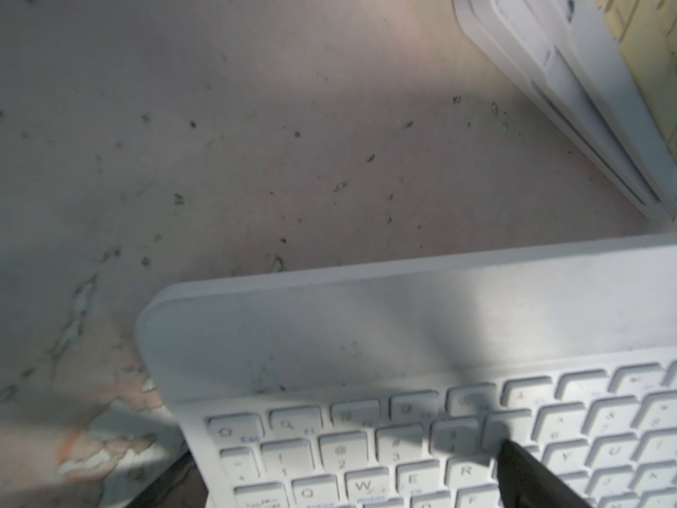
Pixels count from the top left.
1. How do I reposition the tool tip sideways and up or down so it's aimed at the thin white keyboard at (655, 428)?
That's 3.6 inches to the right and 0.4 inches up.
